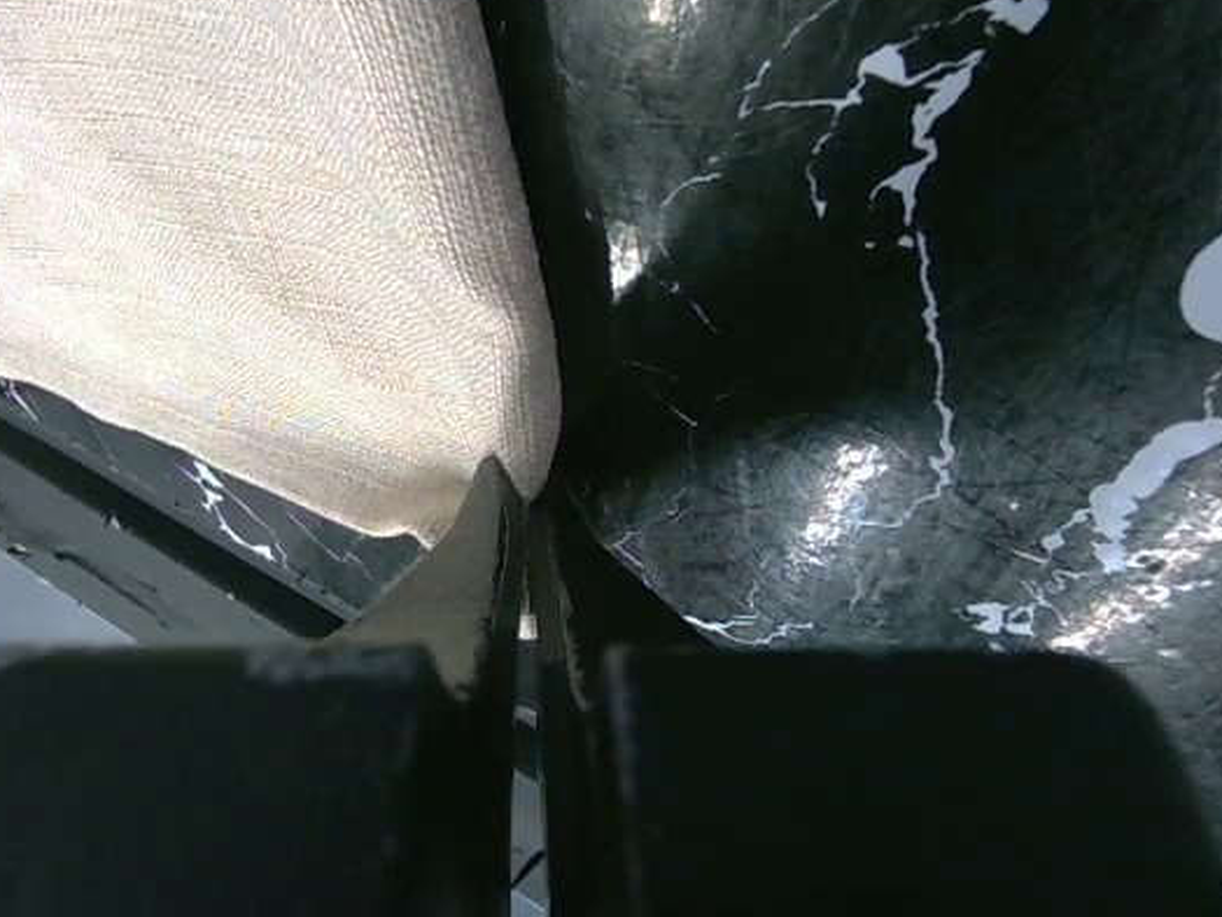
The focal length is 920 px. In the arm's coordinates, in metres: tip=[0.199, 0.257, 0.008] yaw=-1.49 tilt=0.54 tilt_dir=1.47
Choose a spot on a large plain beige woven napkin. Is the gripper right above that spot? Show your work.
Large plain beige woven napkin: at (143, 117)
Going straight down, the gripper lands at: (532, 479)
Gap right in the picture ≈ -0.063 m
Gap up in the picture ≈ 0.050 m
Picture right, in the arm's axes = (cos(yaw), sin(yaw)) = (cos(-1.49), sin(-1.49)) = (0.081, -0.997)
Picture up, in the arm's axes = (-sin(yaw), cos(yaw)) = (0.997, 0.081)
Move = gap right * picture right + gap up * picture up = -0.063 * (0.081, -0.997) + 0.050 * (0.997, 0.081) = (0.045, 0.067) m
New position = tip + move = (0.199, 0.257) + (0.045, 0.067) = (0.244, 0.324) m
Length of the move = sqrt(0.045^2 + 0.067^2) = 0.081 m
Lined up (within 0.02 m)? 0.081 >= 0.02, so no
